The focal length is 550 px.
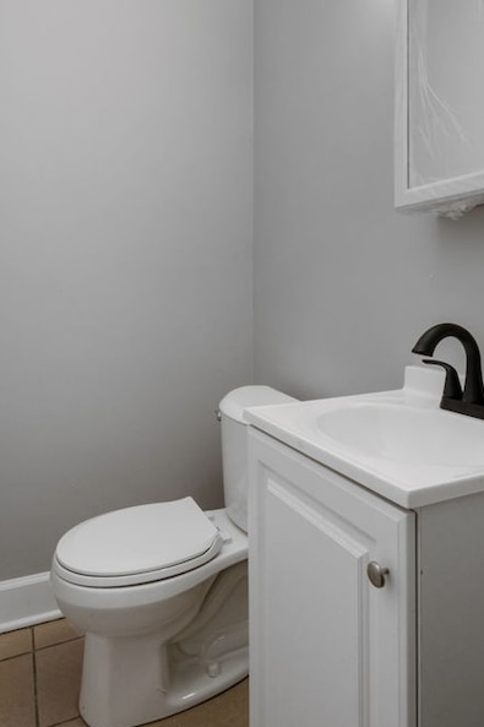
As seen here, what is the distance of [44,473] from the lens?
6.37 feet

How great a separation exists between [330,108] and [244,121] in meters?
0.59

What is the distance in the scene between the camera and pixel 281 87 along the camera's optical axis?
5.93ft

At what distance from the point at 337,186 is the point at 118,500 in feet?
4.34

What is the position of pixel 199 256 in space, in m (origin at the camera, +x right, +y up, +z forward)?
(-0.16, 0.41, 2.04)

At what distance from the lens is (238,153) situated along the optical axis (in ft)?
6.73

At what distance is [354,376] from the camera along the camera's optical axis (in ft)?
5.07

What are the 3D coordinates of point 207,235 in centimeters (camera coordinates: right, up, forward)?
(-13, 49, 205)

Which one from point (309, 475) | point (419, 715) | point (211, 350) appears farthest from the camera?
point (211, 350)

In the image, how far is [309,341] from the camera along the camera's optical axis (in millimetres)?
1766

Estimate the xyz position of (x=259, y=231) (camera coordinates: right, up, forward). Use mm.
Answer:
(67, 517, 2063)

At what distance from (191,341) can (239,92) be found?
986 mm

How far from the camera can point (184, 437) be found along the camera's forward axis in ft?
6.92

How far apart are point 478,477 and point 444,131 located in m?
0.70

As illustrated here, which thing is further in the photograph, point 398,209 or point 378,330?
point 378,330

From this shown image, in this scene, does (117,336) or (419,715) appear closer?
(419,715)

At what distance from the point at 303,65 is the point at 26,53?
2.99 feet

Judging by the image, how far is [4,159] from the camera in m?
1.74

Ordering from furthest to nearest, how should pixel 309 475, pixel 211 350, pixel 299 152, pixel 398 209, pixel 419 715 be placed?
pixel 211 350
pixel 299 152
pixel 398 209
pixel 309 475
pixel 419 715

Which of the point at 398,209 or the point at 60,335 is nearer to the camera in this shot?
the point at 398,209

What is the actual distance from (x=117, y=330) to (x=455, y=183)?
1305 mm

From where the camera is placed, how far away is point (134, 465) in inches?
80.5

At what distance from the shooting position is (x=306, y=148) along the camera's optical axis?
65.9 inches
